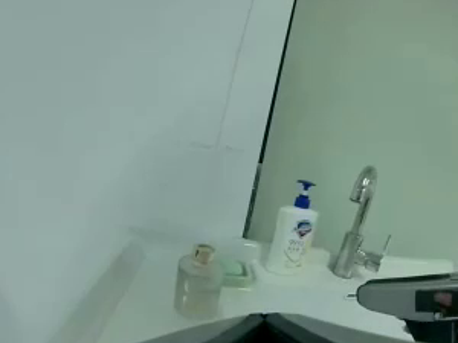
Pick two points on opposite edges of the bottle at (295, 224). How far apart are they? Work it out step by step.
Real size ≈ 19.8 cm
Edges: (283, 273), (306, 180)
Size in pixels = sqrt((306 - 283)^2 + (273 - 180)^2) = 96 px
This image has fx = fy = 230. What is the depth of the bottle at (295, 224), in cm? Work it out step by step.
Distance = focal length * real size / size in pixels = 230 * 19.8 / 96 = 47.4 cm
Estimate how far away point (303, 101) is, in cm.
65.0
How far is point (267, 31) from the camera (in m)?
0.456
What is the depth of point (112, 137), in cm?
44.9
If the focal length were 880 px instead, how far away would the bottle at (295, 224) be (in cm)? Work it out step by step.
Distance = focal length * real size / size in pixels = 880 * 19.8 / 96 = 181.5 cm
